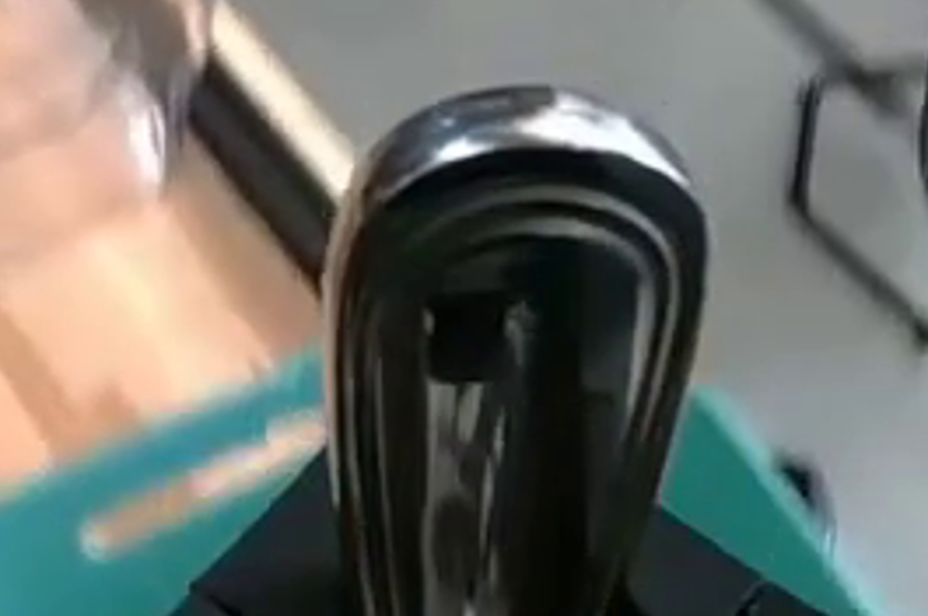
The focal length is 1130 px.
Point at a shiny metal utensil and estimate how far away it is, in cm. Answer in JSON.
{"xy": [516, 264], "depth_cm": 6.5}
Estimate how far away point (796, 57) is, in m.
1.752
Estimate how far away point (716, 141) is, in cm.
162.9
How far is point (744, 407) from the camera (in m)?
1.403
